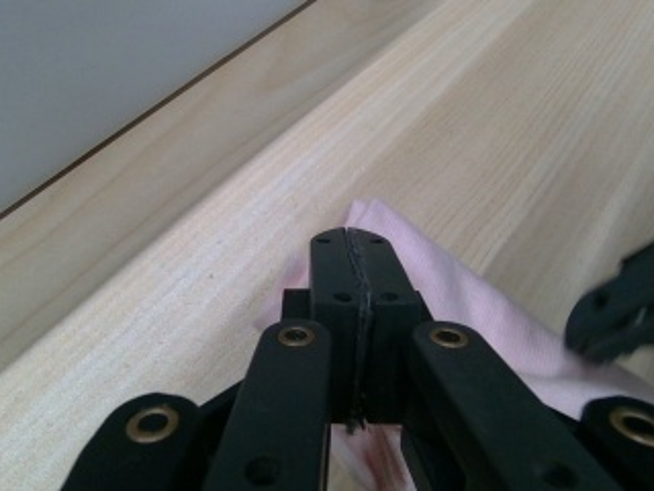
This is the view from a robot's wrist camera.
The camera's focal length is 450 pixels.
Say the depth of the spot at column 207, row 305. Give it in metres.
0.127 m.

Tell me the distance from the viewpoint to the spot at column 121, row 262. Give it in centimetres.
13.1 cm.

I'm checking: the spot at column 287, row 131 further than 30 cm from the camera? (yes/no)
No.

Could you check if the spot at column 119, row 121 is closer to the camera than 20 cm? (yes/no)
Yes.

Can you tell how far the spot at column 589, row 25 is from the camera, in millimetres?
215 mm.

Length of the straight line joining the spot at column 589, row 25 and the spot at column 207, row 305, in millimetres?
219 mm.

